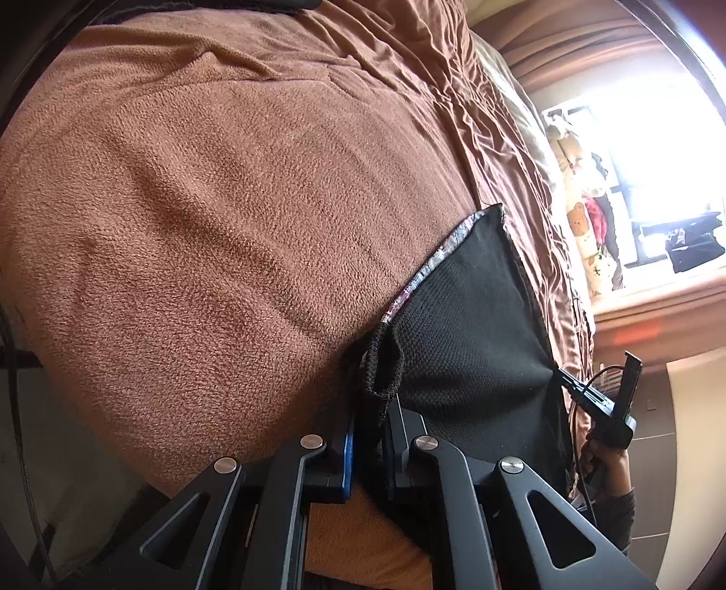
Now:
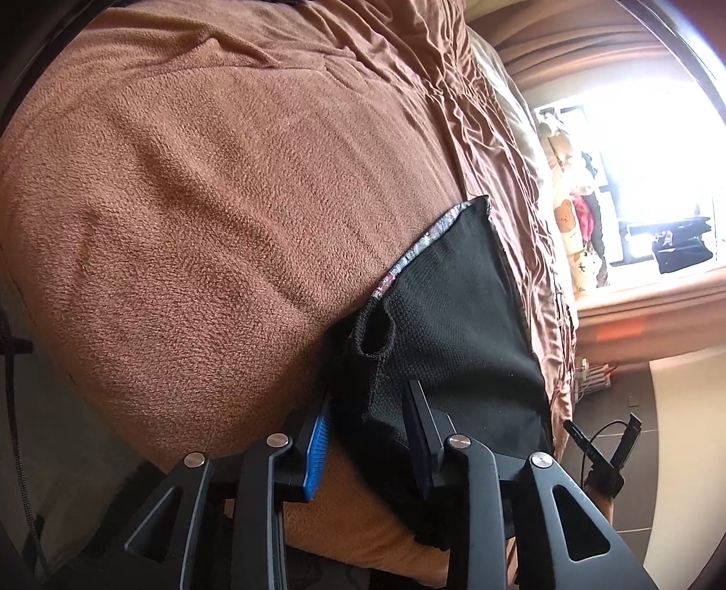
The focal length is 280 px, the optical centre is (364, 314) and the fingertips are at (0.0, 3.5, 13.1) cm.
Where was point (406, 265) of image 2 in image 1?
[422, 282]
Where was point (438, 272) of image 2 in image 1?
[455, 287]
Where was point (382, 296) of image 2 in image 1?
[392, 320]
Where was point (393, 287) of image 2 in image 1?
[406, 308]
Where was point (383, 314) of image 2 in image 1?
[392, 341]
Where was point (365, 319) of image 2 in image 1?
[376, 348]
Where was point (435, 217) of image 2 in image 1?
[449, 229]
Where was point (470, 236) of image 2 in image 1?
[485, 247]
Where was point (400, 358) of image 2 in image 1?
[416, 381]
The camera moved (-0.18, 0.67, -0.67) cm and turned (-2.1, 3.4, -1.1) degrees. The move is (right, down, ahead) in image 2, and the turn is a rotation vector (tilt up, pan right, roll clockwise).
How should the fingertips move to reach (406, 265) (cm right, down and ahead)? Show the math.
Match in image 1: (422, 282)
Lens distortion: small
Corrected for the turn = (422, 282) rotated by (2.1, -3.4, 1.1) degrees = (406, 273)
Disparity in y = 273 - 265 = 8 px, too small to triangulate
Depth by eye: about 18.2 cm
Right of the camera = (x - centre x) * depth / focal length = (406 - 364) * 18.2 / 280 = 2.7 cm
Down from the camera = (y - centre y) * depth / focal length = (265 - 314) * 18.2 / 280 = -3.2 cm
Offset = (right, down, depth) - fingertips = (2.7, -3.2, 18.2) - (0.0, 3.5, 13.1) = (2.7, -6.7, 5.1) cm
Is that point where the fingertips would close? no
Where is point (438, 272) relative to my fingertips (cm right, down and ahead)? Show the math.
Match in image 1: (455, 287)
Lens distortion: small
Corrected for the turn = (455, 287) rotated by (2.1, -3.4, 1.1) degrees = (438, 279)
Disparity in y = 279 - 272 = 7 px, too small to triangulate
Depth by eye: about 21.0 cm
Right of the camera: about 5.7 cm
Down from the camera: about -3.2 cm
Offset = (right, down, depth) - fingertips = (5.7, -3.2, 21.0) - (0.0, 3.5, 13.1) = (5.7, -6.7, 7.9) cm
Is that point where the fingertips would close? no
